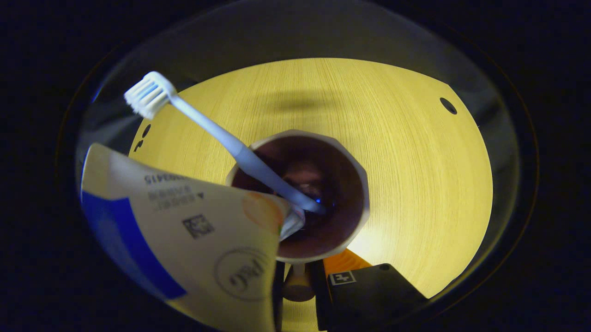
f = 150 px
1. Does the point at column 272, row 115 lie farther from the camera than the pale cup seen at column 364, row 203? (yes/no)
Yes
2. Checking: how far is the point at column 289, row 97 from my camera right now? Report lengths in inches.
The distance between the lens and the point at column 289, row 97 is 8.3 in.
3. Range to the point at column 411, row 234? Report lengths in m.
The point at column 411, row 234 appears at a camera distance of 0.135 m.
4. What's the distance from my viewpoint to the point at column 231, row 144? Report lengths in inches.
The distance between the lens and the point at column 231, row 144 is 3.3 in.
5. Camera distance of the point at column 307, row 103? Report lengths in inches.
Along the camera's viewing axis, the point at column 307, row 103 is 8.0 in out.
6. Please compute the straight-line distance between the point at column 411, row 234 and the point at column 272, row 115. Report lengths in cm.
The actual distance between the point at column 411, row 234 and the point at column 272, row 115 is close to 28.1 cm.
